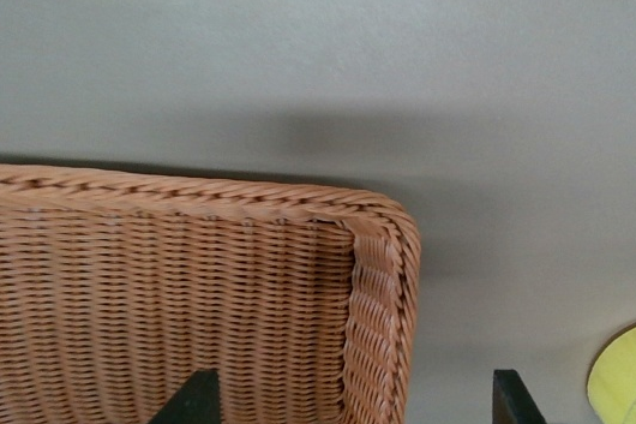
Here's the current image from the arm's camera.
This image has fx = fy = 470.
lateral offset of the brown basket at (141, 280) from the gripper fingers in inches?
Answer:
6.1 left
Project the fingertip-to-brown basket vector onto the approach axis: how long is it in inches?
Answer:
5.8
